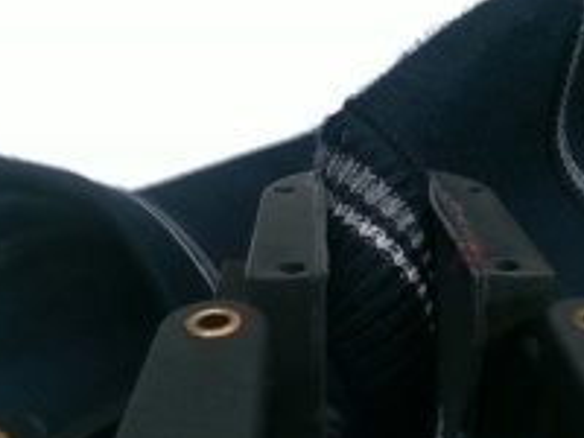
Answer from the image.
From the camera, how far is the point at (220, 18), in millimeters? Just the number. 285
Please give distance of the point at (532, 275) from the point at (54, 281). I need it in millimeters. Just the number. 123
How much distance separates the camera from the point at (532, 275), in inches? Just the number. 3.3
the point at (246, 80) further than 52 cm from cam no
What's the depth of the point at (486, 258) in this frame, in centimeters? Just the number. 8.9
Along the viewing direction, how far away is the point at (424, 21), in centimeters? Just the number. 30.3
